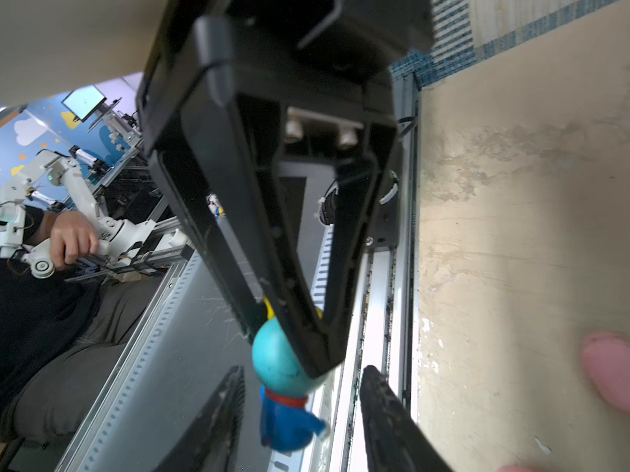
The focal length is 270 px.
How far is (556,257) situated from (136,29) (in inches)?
12.88

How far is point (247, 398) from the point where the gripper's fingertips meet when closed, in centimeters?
28.7

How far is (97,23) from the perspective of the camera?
6.6cm

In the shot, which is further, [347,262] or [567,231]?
[567,231]

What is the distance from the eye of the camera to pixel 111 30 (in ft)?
0.23

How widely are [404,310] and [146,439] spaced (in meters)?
0.41

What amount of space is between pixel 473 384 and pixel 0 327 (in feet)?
3.25

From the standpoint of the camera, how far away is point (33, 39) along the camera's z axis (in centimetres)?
5.9

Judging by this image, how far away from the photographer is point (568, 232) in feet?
0.84

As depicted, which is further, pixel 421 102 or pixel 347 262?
pixel 421 102

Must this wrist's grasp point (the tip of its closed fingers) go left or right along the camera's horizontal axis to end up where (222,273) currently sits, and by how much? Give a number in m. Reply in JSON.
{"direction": "left", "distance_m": 0.030}

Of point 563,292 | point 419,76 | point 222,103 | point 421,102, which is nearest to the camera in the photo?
point 222,103

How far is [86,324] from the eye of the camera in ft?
2.43

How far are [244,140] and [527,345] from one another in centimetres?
27.0

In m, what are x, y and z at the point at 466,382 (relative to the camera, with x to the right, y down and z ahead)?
(0.126, 0.115, 0.231)

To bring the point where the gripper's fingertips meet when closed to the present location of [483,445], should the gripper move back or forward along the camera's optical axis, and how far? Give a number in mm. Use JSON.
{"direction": "forward", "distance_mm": 110}

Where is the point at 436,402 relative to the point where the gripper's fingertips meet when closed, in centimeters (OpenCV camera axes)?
(10.8, 8.4, 14.0)

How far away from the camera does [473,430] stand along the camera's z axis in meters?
0.21

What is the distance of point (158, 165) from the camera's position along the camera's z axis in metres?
0.09

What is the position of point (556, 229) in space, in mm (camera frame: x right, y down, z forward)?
(226, -6, 261)

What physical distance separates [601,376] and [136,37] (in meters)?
0.29

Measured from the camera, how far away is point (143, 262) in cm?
71.9

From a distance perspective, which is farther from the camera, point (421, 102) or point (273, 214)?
point (421, 102)

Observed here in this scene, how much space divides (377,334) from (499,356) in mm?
108

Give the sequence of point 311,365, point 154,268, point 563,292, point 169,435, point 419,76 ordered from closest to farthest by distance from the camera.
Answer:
1. point 311,365
2. point 563,292
3. point 169,435
4. point 419,76
5. point 154,268

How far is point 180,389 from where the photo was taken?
40.1 centimetres

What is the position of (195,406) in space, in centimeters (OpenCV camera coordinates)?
(-16.7, 22.4, 36.7)
